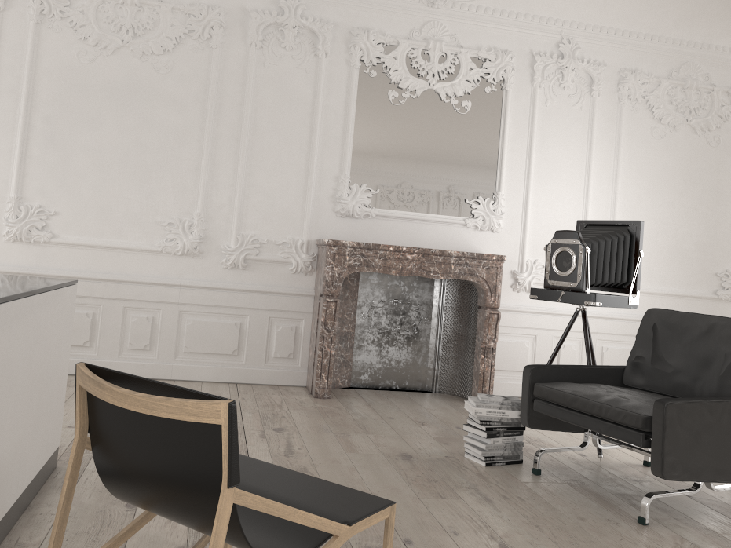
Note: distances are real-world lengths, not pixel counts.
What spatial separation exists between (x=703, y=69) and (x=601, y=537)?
5222 millimetres

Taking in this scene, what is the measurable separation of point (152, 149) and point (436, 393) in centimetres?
318

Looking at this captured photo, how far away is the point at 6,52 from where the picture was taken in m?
5.31

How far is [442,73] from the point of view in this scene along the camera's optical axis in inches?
239

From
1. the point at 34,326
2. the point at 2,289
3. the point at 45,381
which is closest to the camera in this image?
the point at 2,289

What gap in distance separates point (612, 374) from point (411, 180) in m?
2.54

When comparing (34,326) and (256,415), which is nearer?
(34,326)

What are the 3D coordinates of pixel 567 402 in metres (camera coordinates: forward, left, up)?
(3.68, -1.05, -0.66)

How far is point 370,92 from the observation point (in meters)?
5.95

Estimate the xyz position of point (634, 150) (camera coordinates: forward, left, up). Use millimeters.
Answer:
(6500, -2525, 1164)

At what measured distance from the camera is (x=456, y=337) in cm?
613

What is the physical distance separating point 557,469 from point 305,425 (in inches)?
61.7

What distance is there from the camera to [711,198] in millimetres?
6694

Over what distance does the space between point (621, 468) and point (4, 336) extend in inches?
138

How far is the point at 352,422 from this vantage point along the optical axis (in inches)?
188

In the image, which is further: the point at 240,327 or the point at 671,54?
the point at 671,54

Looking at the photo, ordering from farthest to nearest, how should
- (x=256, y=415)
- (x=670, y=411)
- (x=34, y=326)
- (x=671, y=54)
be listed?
(x=671, y=54), (x=256, y=415), (x=670, y=411), (x=34, y=326)

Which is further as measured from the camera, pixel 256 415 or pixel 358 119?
pixel 358 119

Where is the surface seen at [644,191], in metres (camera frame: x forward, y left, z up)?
(6.54, -2.62, 0.77)

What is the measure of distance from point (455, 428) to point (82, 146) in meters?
3.61

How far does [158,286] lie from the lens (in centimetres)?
561

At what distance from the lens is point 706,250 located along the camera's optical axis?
22.0 ft

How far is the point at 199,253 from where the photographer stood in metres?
5.67
